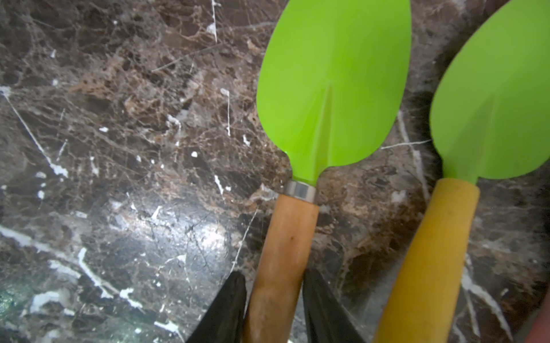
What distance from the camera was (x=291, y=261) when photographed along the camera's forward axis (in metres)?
0.085

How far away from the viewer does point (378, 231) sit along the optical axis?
0.372 ft

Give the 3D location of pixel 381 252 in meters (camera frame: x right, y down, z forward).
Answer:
(0.064, 0.045, 0.114)

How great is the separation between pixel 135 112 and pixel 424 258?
6.56 inches

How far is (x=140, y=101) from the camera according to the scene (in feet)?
0.350

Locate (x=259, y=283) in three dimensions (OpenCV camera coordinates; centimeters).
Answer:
(-0.7, 4.7, 8.6)

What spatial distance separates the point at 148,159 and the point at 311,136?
3.59 inches

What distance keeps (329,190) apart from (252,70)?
0.076 m

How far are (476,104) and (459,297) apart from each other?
107 millimetres

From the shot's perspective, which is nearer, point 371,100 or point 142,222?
point 371,100

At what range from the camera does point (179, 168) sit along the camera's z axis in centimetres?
10.9

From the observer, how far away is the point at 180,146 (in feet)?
0.356

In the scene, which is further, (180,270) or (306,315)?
(180,270)

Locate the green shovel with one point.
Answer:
[330,89]

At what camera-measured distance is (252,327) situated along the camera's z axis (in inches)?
3.24

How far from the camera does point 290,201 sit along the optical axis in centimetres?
9.0

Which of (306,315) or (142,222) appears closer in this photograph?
(306,315)

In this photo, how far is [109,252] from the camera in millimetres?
113
